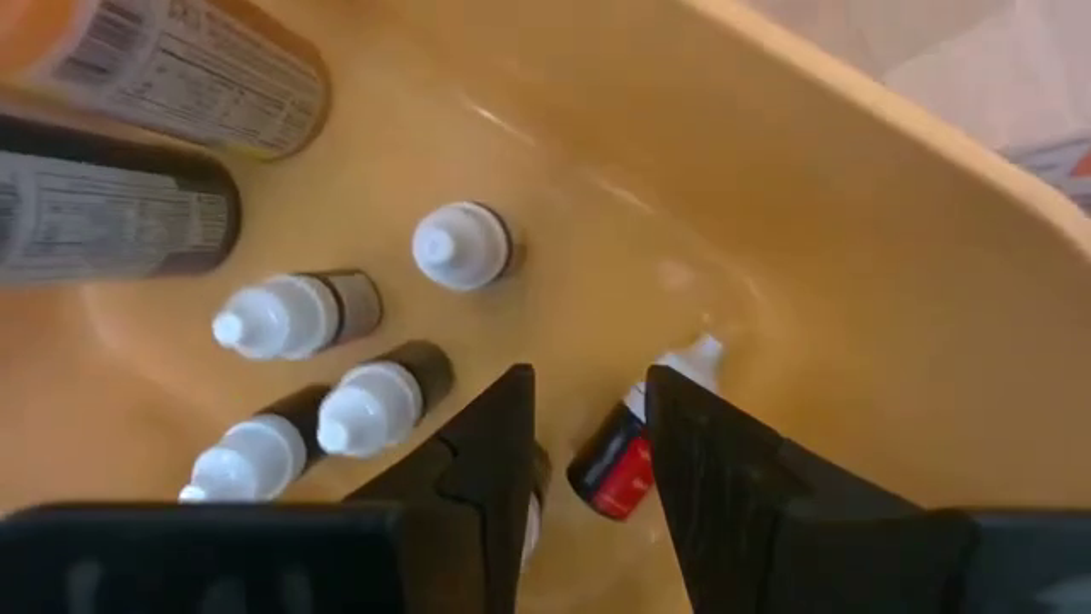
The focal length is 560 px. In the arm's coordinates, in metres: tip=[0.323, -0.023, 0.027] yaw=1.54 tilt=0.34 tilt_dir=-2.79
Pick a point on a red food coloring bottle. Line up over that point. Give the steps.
Red food coloring bottle: pixel (617, 469)
Going straight down, the gripper lands at: (602, 369)
Offset right in the picture ≈ 0.005 m
Offset up in the picture ≈ -0.022 m
Picture right, in the arm's axes = (cos(yaw), sin(yaw)) = (cos(1.54), sin(1.54)) = (0.031, 1.000)
Picture up, in the arm's axes = (-sin(yaw), cos(yaw)) = (-1.000, 0.031)
Move = offset right · picture right + offset up · picture up = 0.005 · (0.031, 1.000) + (-0.022) · (-1.000, 0.031) = (0.022, 0.004) m
Goal = tip + move = (0.323, -0.023) + (0.022, 0.004) = (0.345, -0.019) m
Length of the move = √(0.022² + 0.004²) = 0.022 m
Lined up to begin with (within 0.02 m)? 0.022 ≥ 0.02, so no
